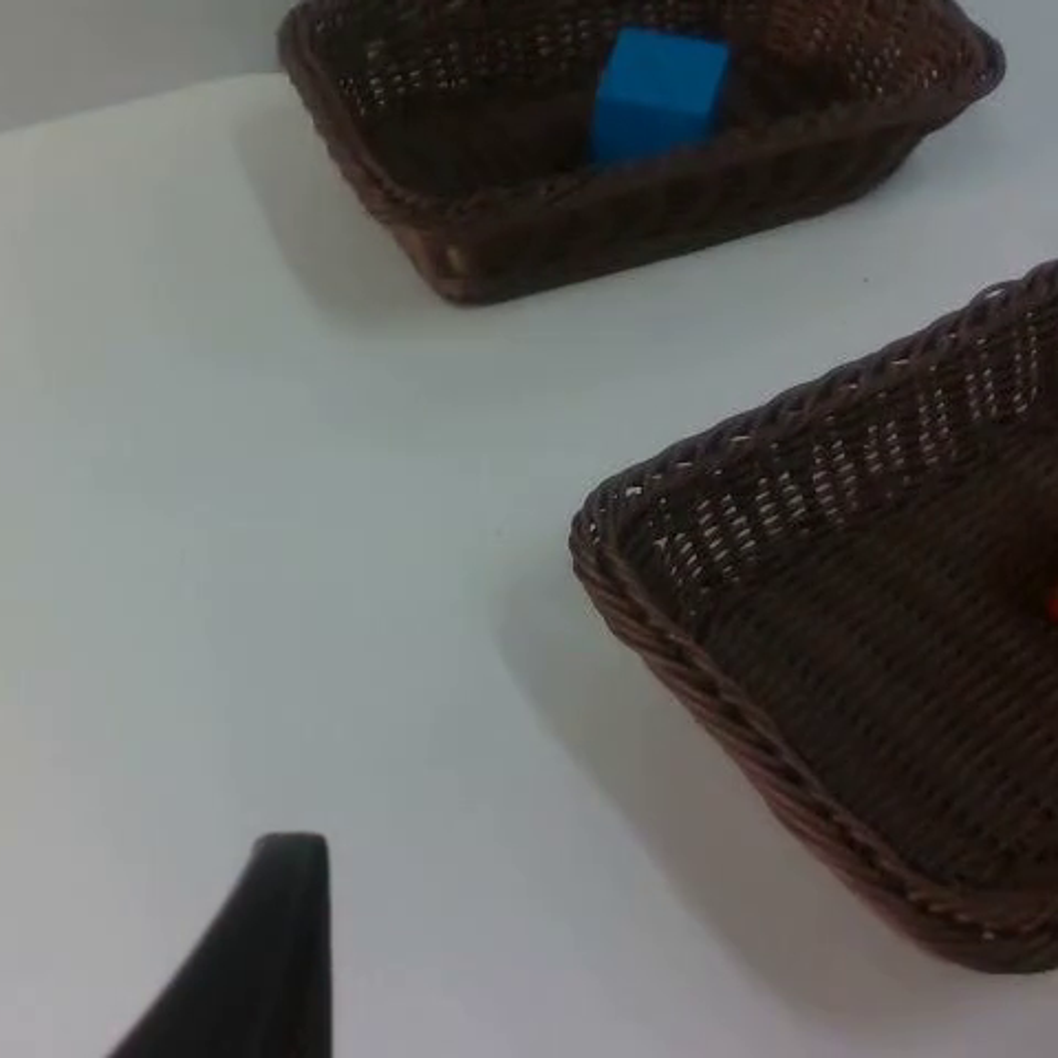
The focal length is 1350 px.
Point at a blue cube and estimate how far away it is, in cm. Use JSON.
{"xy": [662, 95], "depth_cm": 58.8}
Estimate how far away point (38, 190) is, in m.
0.69
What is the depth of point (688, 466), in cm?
45.7
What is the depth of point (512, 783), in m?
0.45
